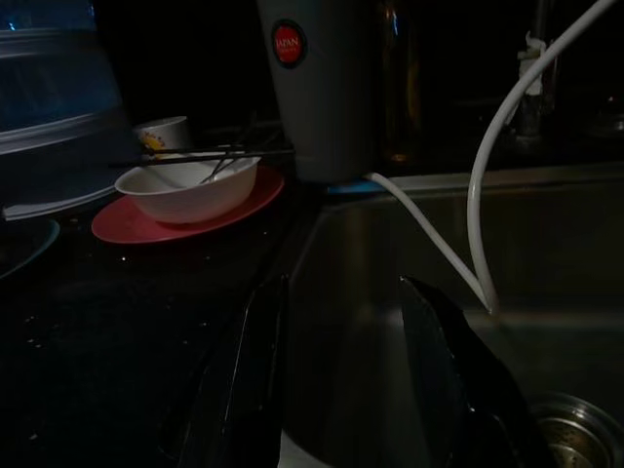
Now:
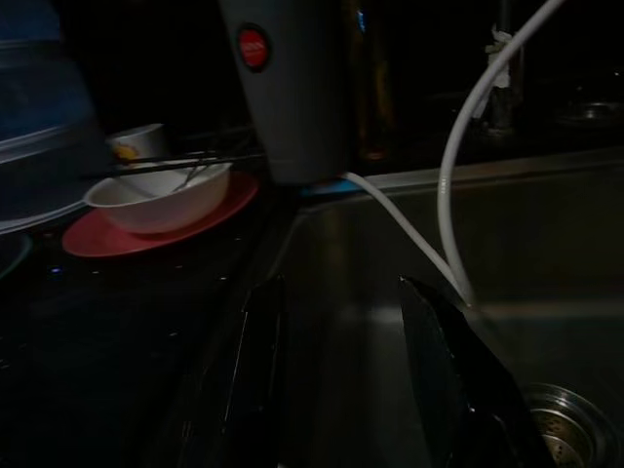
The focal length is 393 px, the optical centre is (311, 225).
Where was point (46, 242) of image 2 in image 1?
[72, 227]
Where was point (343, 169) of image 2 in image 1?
[368, 169]
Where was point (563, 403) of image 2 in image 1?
[580, 414]
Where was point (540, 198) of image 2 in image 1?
[566, 207]
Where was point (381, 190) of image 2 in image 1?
[405, 192]
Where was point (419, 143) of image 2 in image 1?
[445, 147]
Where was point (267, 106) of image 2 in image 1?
[298, 103]
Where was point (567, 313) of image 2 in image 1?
[587, 325]
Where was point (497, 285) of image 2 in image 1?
[516, 292]
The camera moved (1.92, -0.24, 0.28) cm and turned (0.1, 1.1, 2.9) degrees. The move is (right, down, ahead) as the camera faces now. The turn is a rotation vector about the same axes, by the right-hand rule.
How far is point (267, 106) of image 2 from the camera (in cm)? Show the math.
Match in image 1: (298, 103)
Lens distortion: small
Without the rotation = (298, 103) rotated by (-0.1, -1.1, -2.9) degrees = (284, 105)
Disparity in x = 284 − 267 = 17 px
Pixels from centre = 284 − 311 = -27 px
Depth = (focal length × move right − pixels from centre × move ahead) ÷ disparity = (393 × 1.92 − (-27) × 0.28) ÷ 17 = (754.56 − (-7.56)) ÷ 17 = 762.12 ÷ 17 = 44.8 cm
